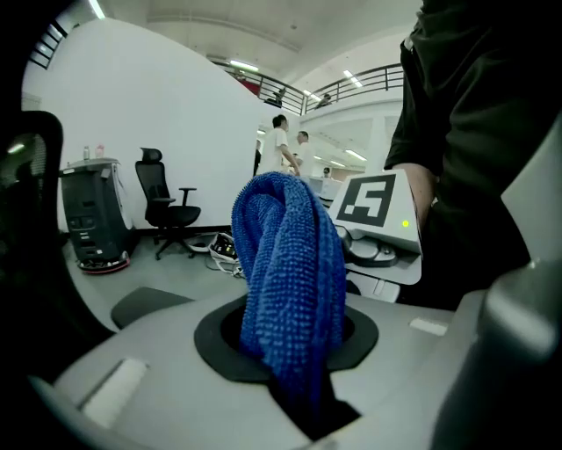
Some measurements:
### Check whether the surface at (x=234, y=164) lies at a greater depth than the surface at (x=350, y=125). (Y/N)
N

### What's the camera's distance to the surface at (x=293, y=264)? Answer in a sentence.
The surface at (x=293, y=264) sits 6 cm from the camera.

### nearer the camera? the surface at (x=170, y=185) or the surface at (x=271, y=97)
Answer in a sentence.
Between the surface at (x=271, y=97) and the surface at (x=170, y=185), the nearer to the camera turns out to be the surface at (x=170, y=185).

